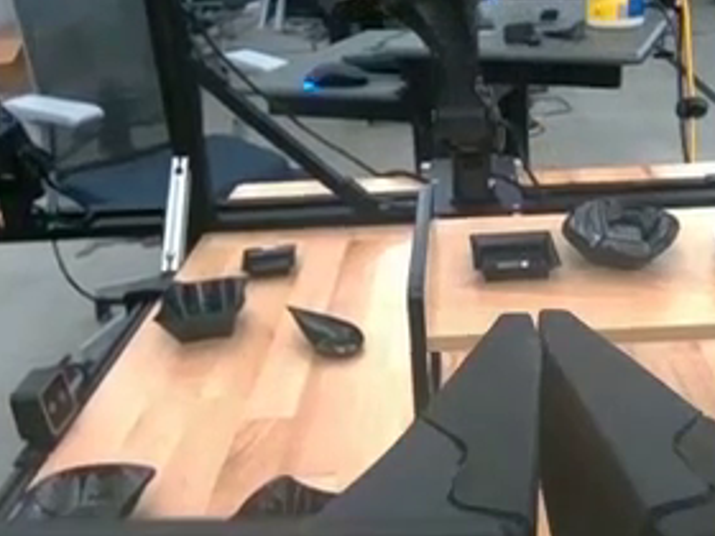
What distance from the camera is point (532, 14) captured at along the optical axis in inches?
61.09

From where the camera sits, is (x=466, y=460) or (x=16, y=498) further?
(x=16, y=498)

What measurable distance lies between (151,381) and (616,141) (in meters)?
3.204

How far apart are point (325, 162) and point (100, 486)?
0.560 metres

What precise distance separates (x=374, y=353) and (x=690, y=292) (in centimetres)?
33.7

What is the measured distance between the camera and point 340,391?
29.59 inches

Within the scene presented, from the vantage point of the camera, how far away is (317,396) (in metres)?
0.748

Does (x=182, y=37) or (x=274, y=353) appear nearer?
(x=274, y=353)

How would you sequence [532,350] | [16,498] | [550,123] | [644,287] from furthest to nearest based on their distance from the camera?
1. [550,123]
2. [16,498]
3. [644,287]
4. [532,350]

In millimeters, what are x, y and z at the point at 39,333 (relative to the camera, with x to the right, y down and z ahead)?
(-966, 194, 2714)

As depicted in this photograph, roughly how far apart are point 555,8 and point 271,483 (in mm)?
1248

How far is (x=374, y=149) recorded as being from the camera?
149.4 cm

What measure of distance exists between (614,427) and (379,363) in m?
0.719

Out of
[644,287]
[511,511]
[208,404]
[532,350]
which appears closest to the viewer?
[511,511]

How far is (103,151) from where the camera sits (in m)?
2.203

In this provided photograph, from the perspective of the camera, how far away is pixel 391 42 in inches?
62.36

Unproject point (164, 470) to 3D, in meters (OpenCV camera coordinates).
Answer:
(-0.147, 0.157, 0.683)

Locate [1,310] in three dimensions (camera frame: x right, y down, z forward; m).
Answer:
(-1.149, 0.130, 2.887)

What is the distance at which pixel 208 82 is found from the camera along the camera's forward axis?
103.0 cm

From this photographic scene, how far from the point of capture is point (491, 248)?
0.610m

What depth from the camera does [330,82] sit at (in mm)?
1523

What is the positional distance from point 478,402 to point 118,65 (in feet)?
7.723

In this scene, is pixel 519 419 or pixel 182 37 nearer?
pixel 519 419
